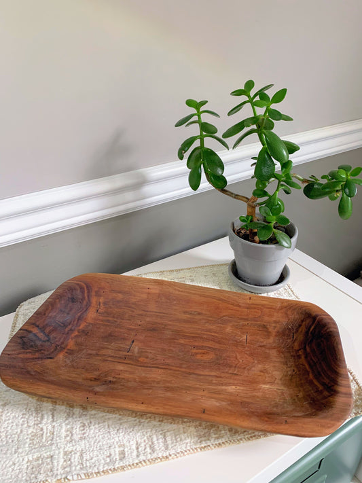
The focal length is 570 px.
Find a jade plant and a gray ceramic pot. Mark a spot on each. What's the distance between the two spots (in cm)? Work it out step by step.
Jade plant: at (263, 164), depth ≈ 90.0 cm
Gray ceramic pot: at (260, 257), depth ≈ 99.3 cm
Offset across the image ≈ 14.9 cm
Depth offset = 99.3 − 90.0 = 9.3 cm
Distance = √(offset across the image² + depth offset²) = √(14.9² + 9.3²) = 17.6 cm
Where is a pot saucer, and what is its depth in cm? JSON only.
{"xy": [258, 287], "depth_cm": 103.6}
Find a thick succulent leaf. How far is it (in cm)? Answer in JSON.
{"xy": [264, 166], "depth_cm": 90.0}
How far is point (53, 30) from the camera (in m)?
0.889
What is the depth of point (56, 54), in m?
0.903
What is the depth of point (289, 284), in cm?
107.4
